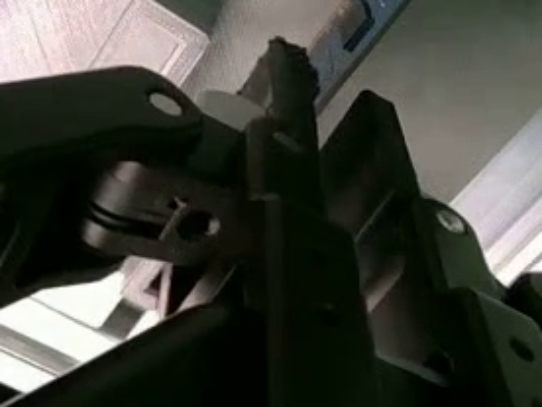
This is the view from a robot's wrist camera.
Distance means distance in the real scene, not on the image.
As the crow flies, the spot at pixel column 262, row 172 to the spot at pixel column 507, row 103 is 8.8 centimeters.
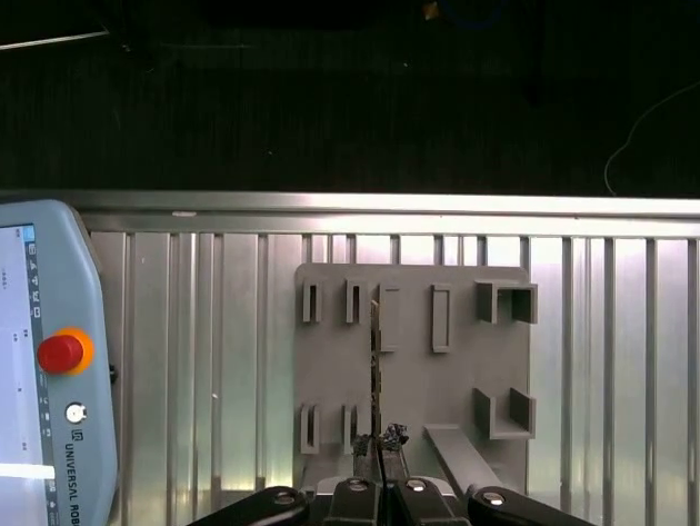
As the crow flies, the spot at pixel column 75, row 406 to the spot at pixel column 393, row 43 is 116.5 centimeters.
